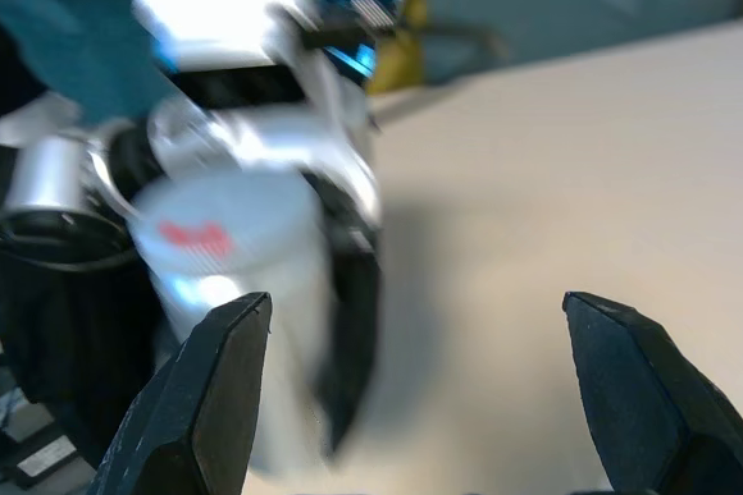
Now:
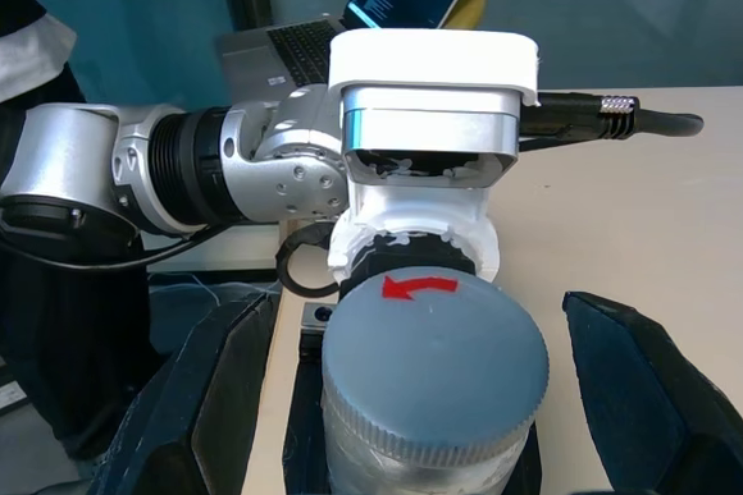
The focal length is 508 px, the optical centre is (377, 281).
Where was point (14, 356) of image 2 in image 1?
[55, 400]
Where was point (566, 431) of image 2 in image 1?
[513, 350]
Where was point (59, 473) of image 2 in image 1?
out of view
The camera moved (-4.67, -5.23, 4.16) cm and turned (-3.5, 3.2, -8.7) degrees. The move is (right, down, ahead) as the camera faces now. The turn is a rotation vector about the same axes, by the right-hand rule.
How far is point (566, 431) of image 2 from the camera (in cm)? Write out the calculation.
Same point in image 1: (513, 350)
Lens distortion: small
Corrected for the turn = (513, 350) rotated by (3.5, -3.2, 8.7) degrees = (473, 335)
Shift in y = 335 - 431 = -96 px
Pixels from centre = 335 - 281 = 54 px
Depth = (focal length * move down - pixels from centre * move ahead) / shift = (508 * (-5.23) - 54 * 4.16) / (-96) = (-2656.84 - 224.64) / (-96) = -2881.48 / (-96) = 30.0 cm
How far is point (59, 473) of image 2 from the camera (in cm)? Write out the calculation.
Same point in image 1: out of view, so can't triangulate
Depth by eye: about 103.0 cm
